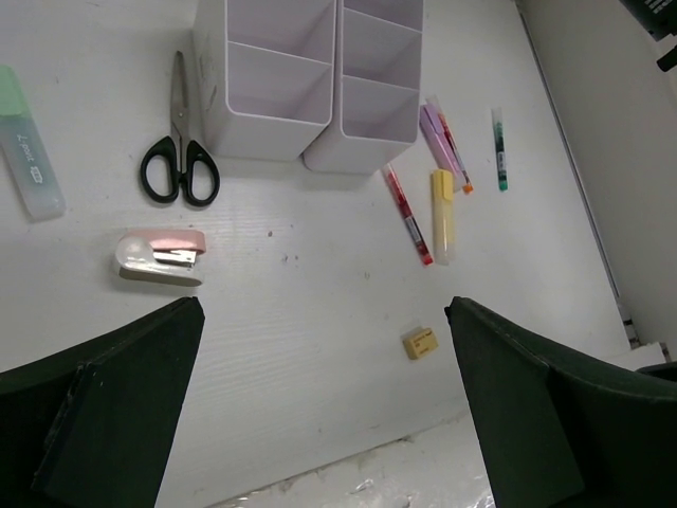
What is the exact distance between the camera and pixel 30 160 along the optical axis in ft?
0.956

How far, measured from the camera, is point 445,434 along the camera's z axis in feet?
1.367

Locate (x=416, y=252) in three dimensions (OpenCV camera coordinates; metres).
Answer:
(0.084, -0.009, 0.468)

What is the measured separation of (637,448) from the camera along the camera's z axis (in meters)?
0.057

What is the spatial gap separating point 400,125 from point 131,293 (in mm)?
300

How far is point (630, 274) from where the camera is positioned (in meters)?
0.705

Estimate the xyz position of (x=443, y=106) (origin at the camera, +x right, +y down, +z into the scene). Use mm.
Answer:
(141, -213, 571)

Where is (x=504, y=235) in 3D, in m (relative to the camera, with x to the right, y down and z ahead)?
(0.219, -0.033, 0.557)

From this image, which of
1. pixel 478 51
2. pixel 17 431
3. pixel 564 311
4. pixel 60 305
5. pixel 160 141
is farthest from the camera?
pixel 478 51

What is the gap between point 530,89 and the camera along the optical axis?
2.320 feet

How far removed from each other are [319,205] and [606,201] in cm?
58.5

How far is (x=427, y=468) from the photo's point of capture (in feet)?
1.296

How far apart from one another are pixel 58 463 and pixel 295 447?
0.952ft

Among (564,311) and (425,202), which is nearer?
(425,202)

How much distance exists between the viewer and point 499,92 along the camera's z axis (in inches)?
25.74

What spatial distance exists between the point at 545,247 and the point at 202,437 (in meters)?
0.518

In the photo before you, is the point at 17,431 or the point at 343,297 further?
the point at 343,297

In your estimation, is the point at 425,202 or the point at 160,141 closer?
the point at 160,141

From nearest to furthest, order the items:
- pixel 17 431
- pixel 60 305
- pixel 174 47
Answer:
1. pixel 17 431
2. pixel 60 305
3. pixel 174 47

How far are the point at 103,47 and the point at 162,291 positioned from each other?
0.721 feet

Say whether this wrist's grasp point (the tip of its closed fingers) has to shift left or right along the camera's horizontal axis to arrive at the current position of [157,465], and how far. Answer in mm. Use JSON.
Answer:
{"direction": "left", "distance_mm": 46}

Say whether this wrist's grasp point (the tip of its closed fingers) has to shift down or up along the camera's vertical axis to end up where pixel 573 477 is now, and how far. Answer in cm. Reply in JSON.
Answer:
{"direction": "down", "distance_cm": 2.2}

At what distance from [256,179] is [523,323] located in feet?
1.232

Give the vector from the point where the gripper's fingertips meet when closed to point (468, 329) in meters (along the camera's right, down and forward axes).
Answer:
(0.046, 0.006, -0.018)

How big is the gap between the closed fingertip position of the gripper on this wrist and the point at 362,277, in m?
0.273

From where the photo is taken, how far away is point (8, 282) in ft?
0.903

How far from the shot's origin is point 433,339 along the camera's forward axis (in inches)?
16.93
